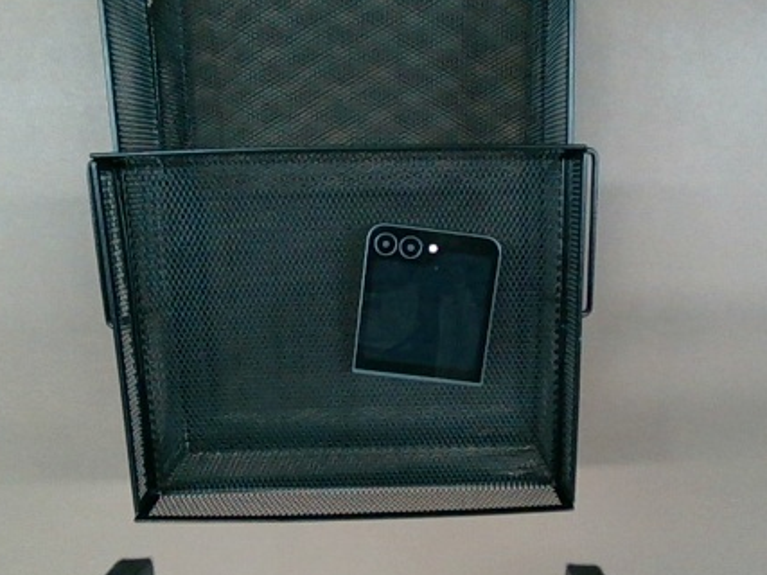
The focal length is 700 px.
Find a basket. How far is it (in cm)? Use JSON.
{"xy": [238, 254], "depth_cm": 47.8}
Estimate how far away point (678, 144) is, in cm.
49.9
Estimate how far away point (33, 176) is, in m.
0.492
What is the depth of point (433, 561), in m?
0.564
